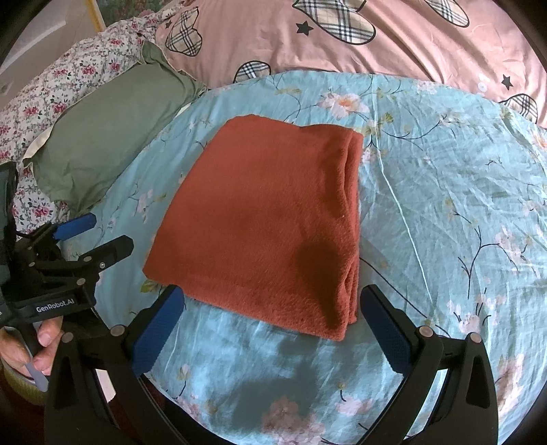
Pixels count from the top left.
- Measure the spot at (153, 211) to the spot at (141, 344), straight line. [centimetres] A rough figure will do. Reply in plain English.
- The spot at (153, 211) and the spot at (141, 344) are 32 centimetres apart.
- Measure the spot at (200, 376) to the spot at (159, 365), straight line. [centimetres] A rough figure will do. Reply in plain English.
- The spot at (200, 376) and the spot at (159, 365) are 5 centimetres apart.
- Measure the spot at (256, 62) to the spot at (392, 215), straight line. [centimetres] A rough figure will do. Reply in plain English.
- The spot at (256, 62) and the spot at (392, 215) are 56 centimetres apart.
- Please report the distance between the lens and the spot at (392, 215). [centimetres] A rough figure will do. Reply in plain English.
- The spot at (392, 215) appears at a camera distance of 21 centimetres.
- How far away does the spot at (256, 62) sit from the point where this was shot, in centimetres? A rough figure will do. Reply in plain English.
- The range from the camera to the spot at (256, 62) is 48 centimetres.
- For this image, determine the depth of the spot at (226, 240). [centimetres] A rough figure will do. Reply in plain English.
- Seen from the camera, the spot at (226, 240) lies at a depth of 21 centimetres.
